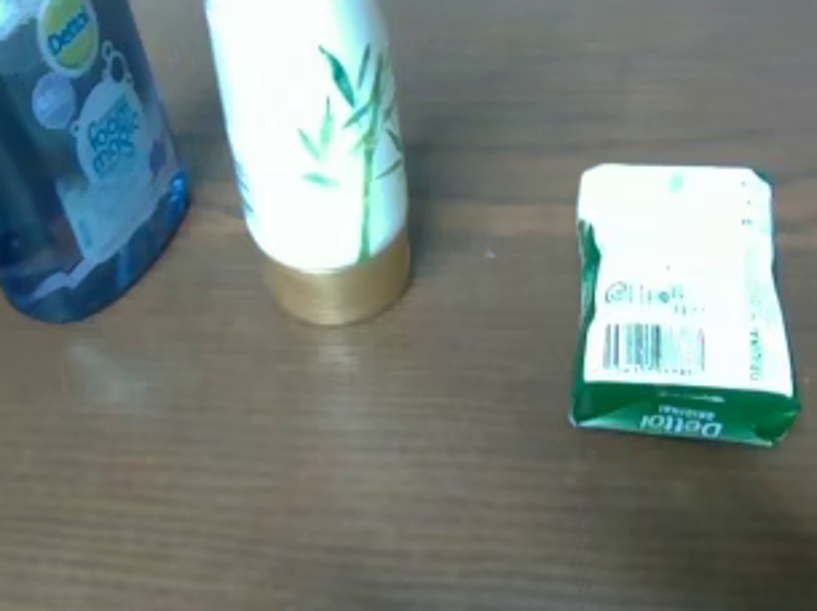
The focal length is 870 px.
**Quick check: width of the small green-and-white packet near (x=687, y=306) (meters)?**
around 0.052 m

**For this image, determine the depth of the small green-and-white packet near (x=687, y=306). (in meters)**
around 0.233 m

